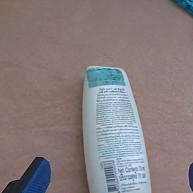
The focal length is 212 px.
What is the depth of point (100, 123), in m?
0.156
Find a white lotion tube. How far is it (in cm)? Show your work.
Pixel: (115, 142)
Edges: (85, 158), (145, 149)
Size in pixels = √((145 − 85)² + (158 − 149)²) = 61 px
Physical size ≈ 4.6 cm
Depth = focal length × physical size / size in pixels = 212 × 4.6 / 61 = 16.0 cm
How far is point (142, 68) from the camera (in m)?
0.216
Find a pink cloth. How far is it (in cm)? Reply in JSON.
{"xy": [16, 33], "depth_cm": 20.2}
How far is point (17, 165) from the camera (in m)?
0.157
